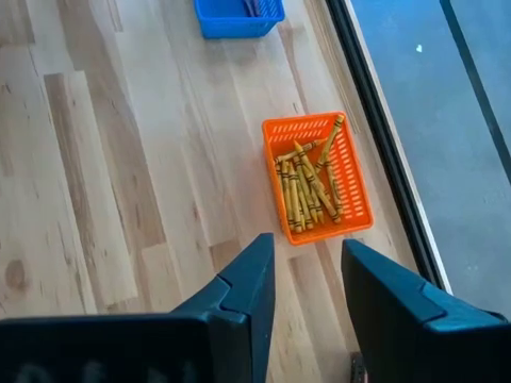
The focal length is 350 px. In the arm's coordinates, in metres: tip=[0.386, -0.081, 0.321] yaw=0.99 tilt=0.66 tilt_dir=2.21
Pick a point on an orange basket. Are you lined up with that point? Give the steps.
Orange basket: pixel (316, 182)
Going straight down, the gripper lands at: (221, 272)
Gap right in the image ≈ 0.119 m
Gap up in the image ≈ 0.118 m
Image right, in the arm's axes = (cos(yaw), sin(yaw)) = (cos(0.99), sin(0.99)) = (0.549, 0.836)
Image up, in the arm's axes = (-sin(yaw), cos(yaw)) = (-0.836, 0.549)
Move = gap right × image right + gap up × image up = 0.119 × (0.549, 0.836) + 0.118 × (-0.836, 0.549) = (-0.033, 0.164) m
New position = tip + move = (0.386, -0.081) + (-0.033, 0.164) = (0.353, 0.083) m
Length of the move = √((-0.033)² + 0.164²) = 0.167 m
Lined up (within 0.02 m)? 0.167 ≥ 0.02, so no
